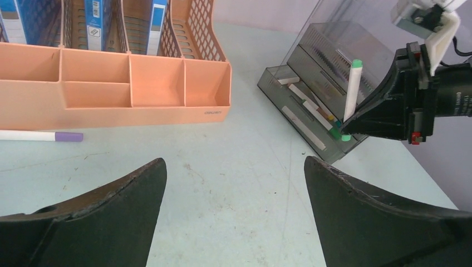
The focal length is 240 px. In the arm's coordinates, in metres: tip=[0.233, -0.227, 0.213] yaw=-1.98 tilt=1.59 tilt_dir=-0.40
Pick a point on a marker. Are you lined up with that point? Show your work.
Marker: at (15, 136)
Spot straight below the gripper: (174, 250)
Offset right in the image ≈ -0.219 m
Offset up in the image ≈ 0.111 m
Image right, in the arm's axes = (cos(yaw), sin(yaw)) = (cos(-1.98), sin(-1.98)) = (-0.398, -0.917)
Image up, in the arm's axes = (-sin(yaw), cos(yaw)) = (0.917, -0.398)
Move = offset right * image right + offset up * image up = -0.219 * (-0.398, -0.917) + 0.111 * (0.917, -0.398) = (0.189, 0.157) m
Target = tip + move = (0.233, -0.227) + (0.189, 0.157) = (0.422, -0.070) m
Distance to move = sqrt(0.189^2 + 0.157^2) = 0.246 m
Lined up (within 0.02 m)? 0.246 >= 0.02, so no
